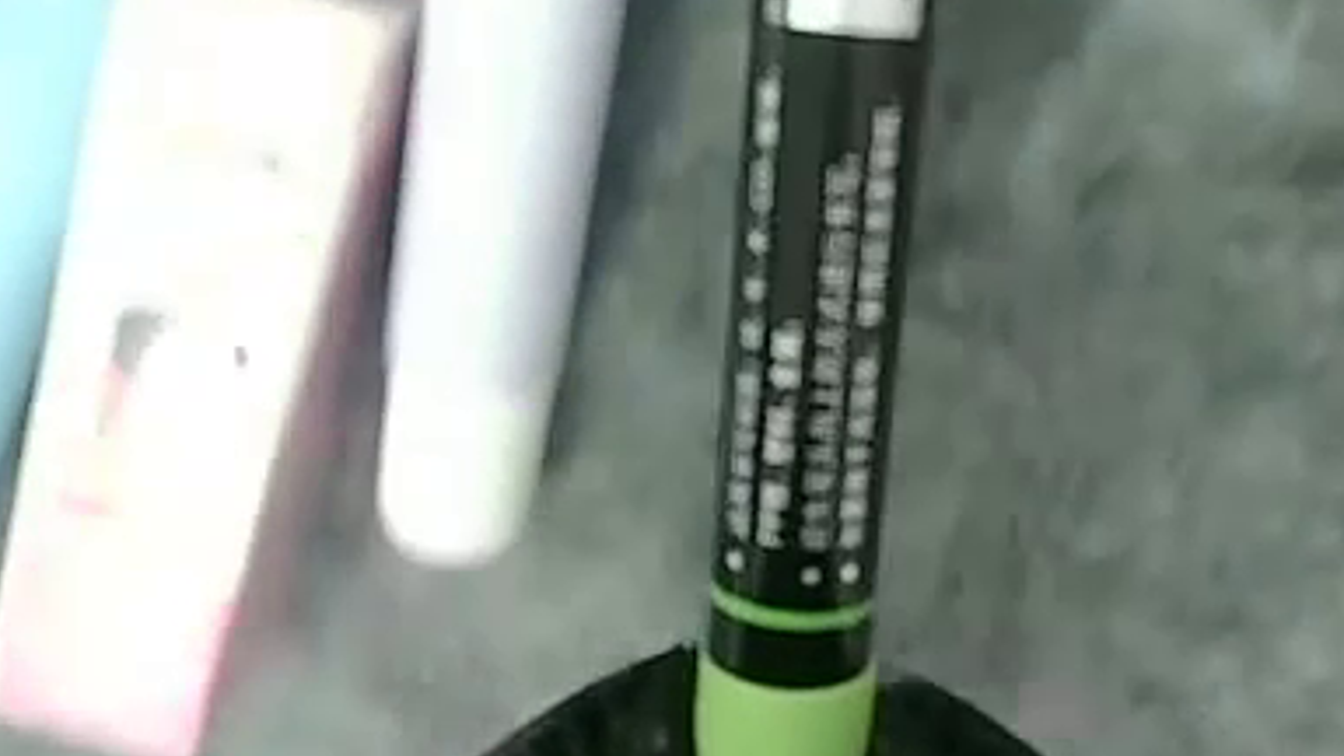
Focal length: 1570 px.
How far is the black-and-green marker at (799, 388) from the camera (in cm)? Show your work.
Actual span ~ 1.2 cm
Endpoints: (722, 382), (889, 396)
Span in pixels = sqrt((889 - 722)**2 + (396 - 382)**2) = 168 px
Distance from the camera = focal length * actual span / span in pixels = 1570 * 1.2 / 168 = 11.2 cm
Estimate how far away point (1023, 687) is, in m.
0.135
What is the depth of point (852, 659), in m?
0.117
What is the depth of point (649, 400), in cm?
12.4
